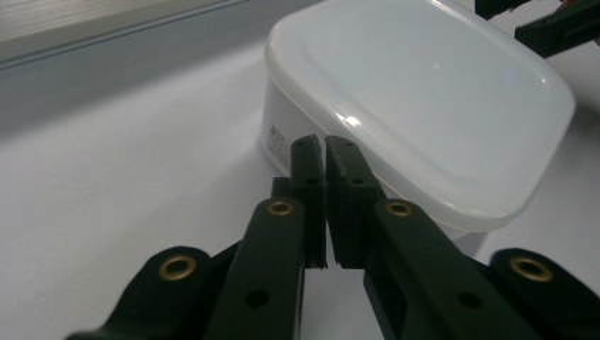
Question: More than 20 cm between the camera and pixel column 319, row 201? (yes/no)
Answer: no

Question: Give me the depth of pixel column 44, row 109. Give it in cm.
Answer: 15.1 cm

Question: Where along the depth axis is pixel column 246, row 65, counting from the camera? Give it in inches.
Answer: 7.9 in

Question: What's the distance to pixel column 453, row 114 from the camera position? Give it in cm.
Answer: 11.6 cm

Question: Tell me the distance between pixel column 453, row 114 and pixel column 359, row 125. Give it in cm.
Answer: 4.5 cm

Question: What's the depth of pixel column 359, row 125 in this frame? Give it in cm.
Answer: 9.6 cm

